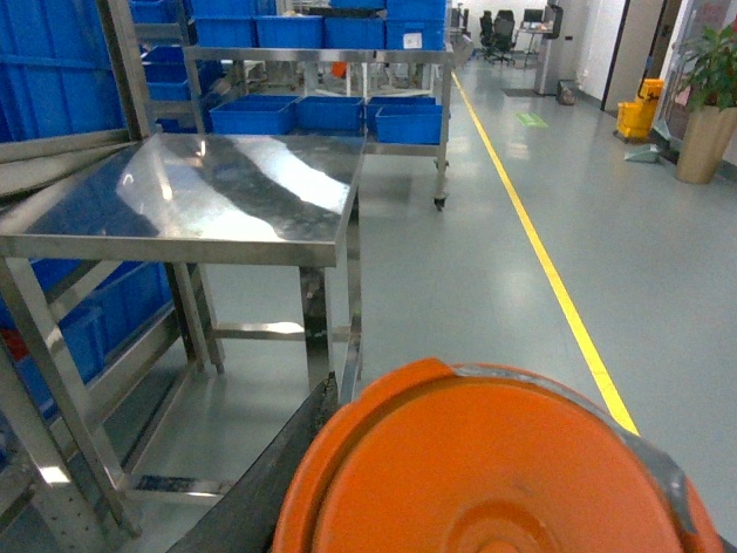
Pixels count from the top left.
Is distance camera to pixel (512, 441) smaller than 5 cm?
no

Is distance camera to pixel (586, 383) smaller than 80 cm?
no

Is distance camera to the orange cap @ (488, 453) smaller than 10 cm?
yes

Is distance camera to pixel (192, 338) smaller than 70 cm?
no

Is distance camera to pixel (47, 101) smaller than 50 cm?
no

Is distance camera to pixel (67, 86) smaller than 76 cm?
no

I'd like to know which is nearer the camera: pixel (154, 346) or pixel (456, 532).
pixel (456, 532)

Could you tell me how far apart the orange cap @ (488, 453) and pixel (192, 338) really are (centimeters)?
around 155.4 cm

